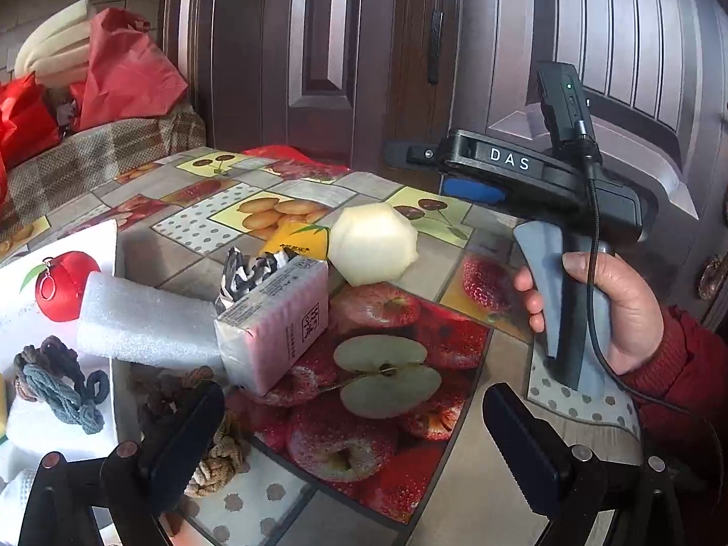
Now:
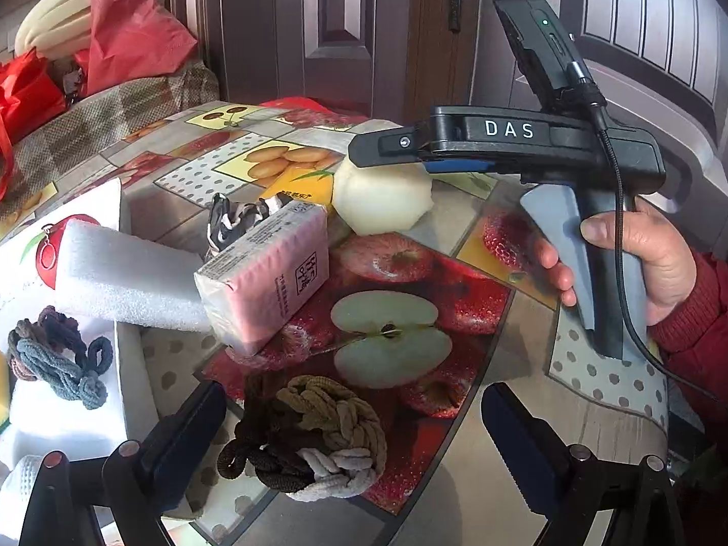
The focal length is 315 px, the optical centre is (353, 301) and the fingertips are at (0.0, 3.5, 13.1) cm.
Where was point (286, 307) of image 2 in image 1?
[293, 352]
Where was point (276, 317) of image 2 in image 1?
[285, 360]
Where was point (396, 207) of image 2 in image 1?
[386, 258]
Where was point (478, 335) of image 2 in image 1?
[463, 370]
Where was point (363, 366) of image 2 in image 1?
[365, 400]
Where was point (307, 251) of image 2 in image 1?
[312, 302]
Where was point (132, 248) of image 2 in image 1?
[146, 296]
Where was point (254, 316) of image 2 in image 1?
[268, 360]
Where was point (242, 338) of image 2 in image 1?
[255, 379]
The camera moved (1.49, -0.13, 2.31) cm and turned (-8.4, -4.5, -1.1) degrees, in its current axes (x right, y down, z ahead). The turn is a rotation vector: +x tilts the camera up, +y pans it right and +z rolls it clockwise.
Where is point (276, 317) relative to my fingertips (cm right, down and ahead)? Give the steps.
In image 1: (285, 360)
Lens distortion: small
With the camera's turn undone = (285, 360) rotated by (8.4, 4.5, 1.1) degrees = (311, 312)
Disparity in x = 311 - 276 = 35 px
Pixels from centre = 311 - 353 = -42 px
Depth = (focal length × move right - pixels from centre × move ahead) / disparity = (315 × 1.49 - (-42) × 2.31) / 35 = (469.35 - (-97.02)) / 35 = 566.37 / 35 = 16.2 cm
Right of the camera = (x - centre x) × depth / focal length = (276 - 353) × 16.2 / 315 = -4.0 cm
Down from the camera = (y - centre y) × depth / focal length = (317 - 301) × 16.2 / 315 = 0.8 cm
From the fingertips = (right, down, depth) - fingertips = (-4.0, 0.8, 16.2) - (0.0, 3.5, 13.1) = (-4.0, -2.7, 3.1) cm
Between the fingers? no
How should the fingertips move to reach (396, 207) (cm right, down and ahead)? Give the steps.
In image 1: (386, 258)
Lens distortion: too large to triangulate
Depth by eye ≈ 20.6 cm
Right of the camera ≈ 3.0 cm
Down from the camera ≈ -6.4 cm
From the fingertips = (right, down, depth) - fingertips = (3.0, -6.4, 20.6) - (0.0, 3.5, 13.1) = (3.0, -9.9, 7.5) cm
Between the fingers? no
